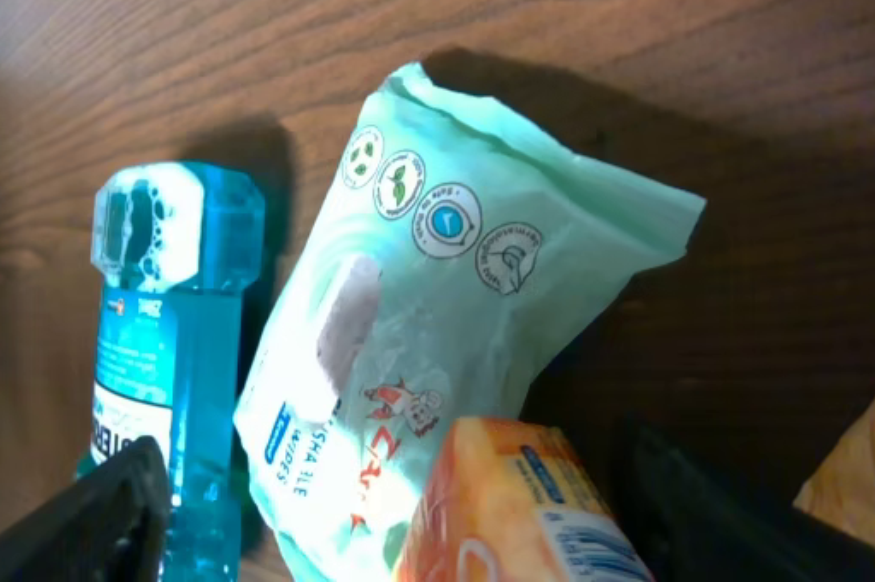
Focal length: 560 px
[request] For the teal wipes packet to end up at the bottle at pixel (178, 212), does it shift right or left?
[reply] left
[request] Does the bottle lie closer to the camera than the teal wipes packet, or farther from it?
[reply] farther
